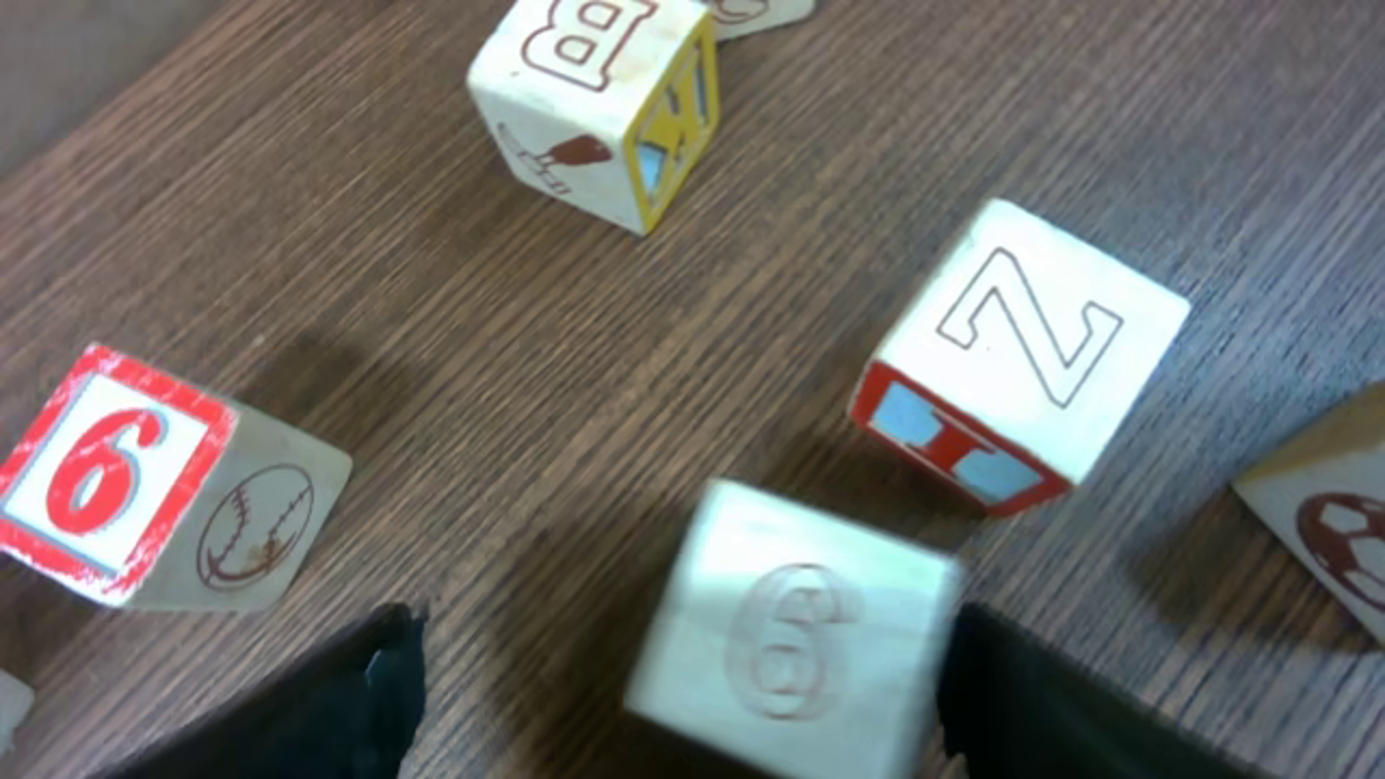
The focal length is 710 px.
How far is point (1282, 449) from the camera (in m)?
0.110
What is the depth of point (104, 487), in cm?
9.6
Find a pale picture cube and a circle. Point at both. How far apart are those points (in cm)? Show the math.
Pale picture cube: pixel (169, 494), depth ≈ 9.5 cm
Circle: pixel (262, 516), depth ≈ 10.8 cm
Offset in the image plane ≈ 0.7 cm
Depth offset = 10.8 − 9.5 = 1.3 cm
Straight-line distance = √(offset in the image plane² + depth offset²) = √(0.7² + 1.3²) = 1.5 cm
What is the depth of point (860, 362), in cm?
12.4
